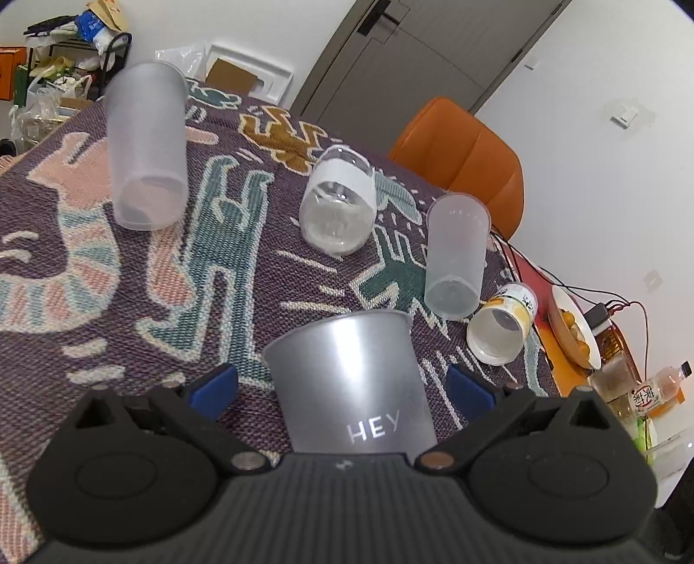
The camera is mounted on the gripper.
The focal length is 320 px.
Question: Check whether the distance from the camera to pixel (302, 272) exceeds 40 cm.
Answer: no

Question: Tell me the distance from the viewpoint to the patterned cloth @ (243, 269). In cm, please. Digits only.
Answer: 22.5

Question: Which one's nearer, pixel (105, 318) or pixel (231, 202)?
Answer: pixel (105, 318)

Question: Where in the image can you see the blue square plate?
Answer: not in frame

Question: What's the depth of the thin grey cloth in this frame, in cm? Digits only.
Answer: not in the image

